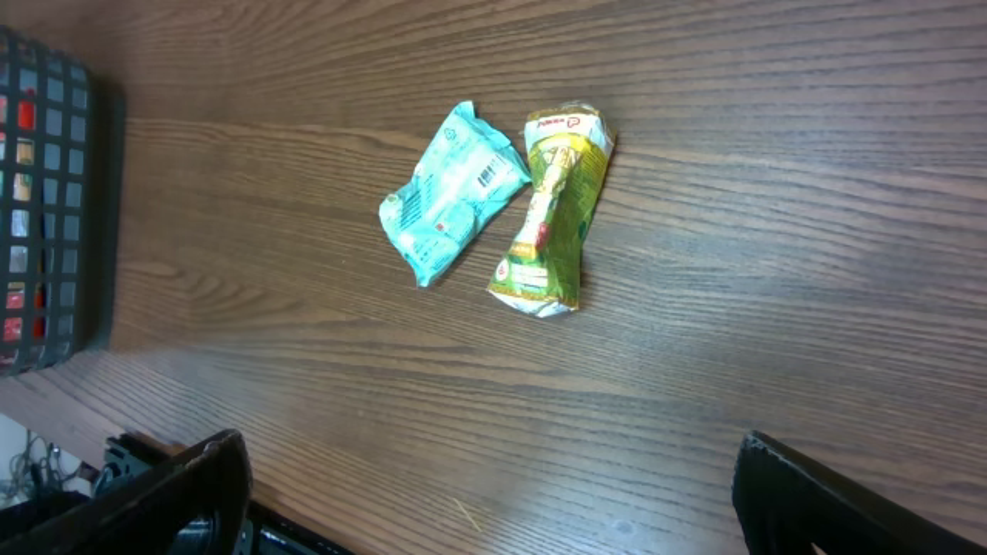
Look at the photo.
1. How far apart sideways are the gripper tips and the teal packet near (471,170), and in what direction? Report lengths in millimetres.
15 millimetres to the left.
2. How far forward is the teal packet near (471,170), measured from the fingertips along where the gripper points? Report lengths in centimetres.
29.5 centimetres.
